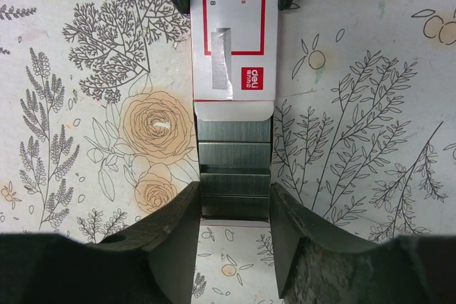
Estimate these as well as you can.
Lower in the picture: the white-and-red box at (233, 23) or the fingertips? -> the fingertips
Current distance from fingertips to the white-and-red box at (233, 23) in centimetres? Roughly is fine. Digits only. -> 8
